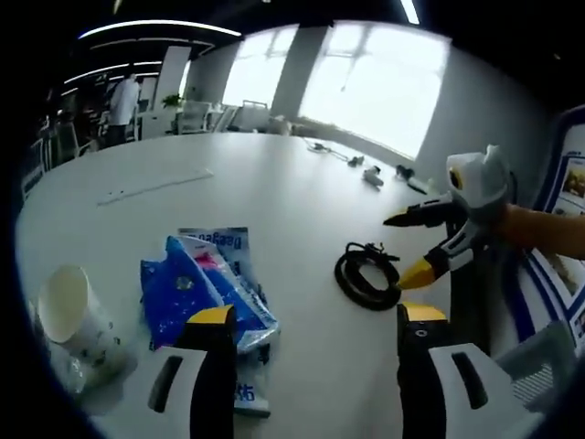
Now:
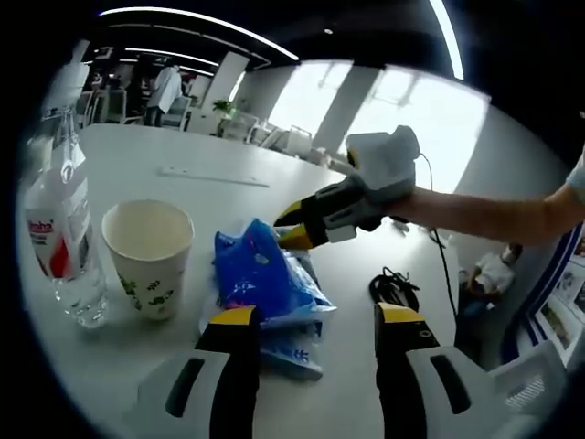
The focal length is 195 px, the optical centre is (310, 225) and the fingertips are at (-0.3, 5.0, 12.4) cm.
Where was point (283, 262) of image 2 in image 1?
[204, 283]
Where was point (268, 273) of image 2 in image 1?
[193, 300]
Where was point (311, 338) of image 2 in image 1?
[254, 369]
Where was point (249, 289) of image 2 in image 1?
[173, 326]
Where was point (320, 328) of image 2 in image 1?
[267, 352]
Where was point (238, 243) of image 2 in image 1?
[160, 269]
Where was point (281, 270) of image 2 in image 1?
[204, 292]
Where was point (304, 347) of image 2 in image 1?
[247, 380]
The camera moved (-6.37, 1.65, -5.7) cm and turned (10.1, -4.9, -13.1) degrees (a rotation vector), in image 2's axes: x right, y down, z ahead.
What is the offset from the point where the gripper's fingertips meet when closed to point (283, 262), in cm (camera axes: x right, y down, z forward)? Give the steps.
Match in image 1: (204, 283)
Lens distortion: too large to triangulate
Depth ~ 20.7 cm
Right of the camera ~ -2.9 cm
Down from the camera ~ 4.1 cm
Offset = (right, down, depth) - fingertips = (-2.9, 4.1, 20.7) - (-0.3, 5.0, 12.4) = (-2.6, -0.9, 8.3) cm
Would closing now pinch that exact spot? no
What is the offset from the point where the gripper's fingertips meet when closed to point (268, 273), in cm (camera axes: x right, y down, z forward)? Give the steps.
Match in image 1: (193, 300)
Lens distortion: too large to triangulate
Depth ~ 19.0 cm
Right of the camera ~ -4.3 cm
Down from the camera ~ 5.0 cm
Offset = (right, down, depth) - fingertips = (-4.3, 5.0, 19.0) - (-0.3, 5.0, 12.4) = (-4.0, 0.0, 6.6) cm
Would closing now pinch that exact spot? no
